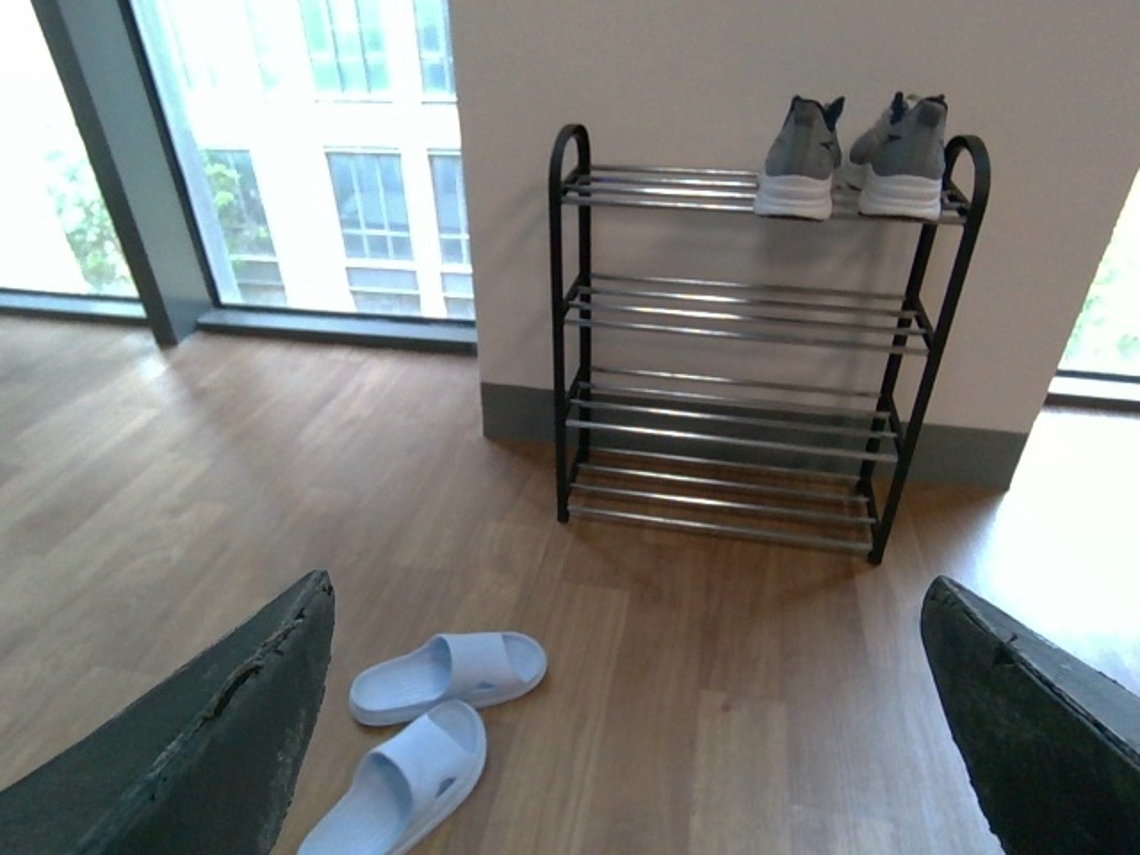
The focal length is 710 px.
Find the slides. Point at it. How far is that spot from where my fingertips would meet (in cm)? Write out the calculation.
Where the fingertips would meet: at (626, 595), depth ≈ 10.0 cm
Slides: at (447, 677), depth ≈ 82.1 cm
Ahead = object depth − fingertip depth = 82.1 − 10.0 = 72.1 cm
Right of the fingertips ≈ -15.0 cm
Down from the fingertips ≈ 25.8 cm
Straight-line distance = √(ahead² + right² + down²) = √(72.1² + (-15.0)² + 25.8²) = 78.0 cm
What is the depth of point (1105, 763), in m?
0.069
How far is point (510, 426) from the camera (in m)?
1.320
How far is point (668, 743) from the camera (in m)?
0.786
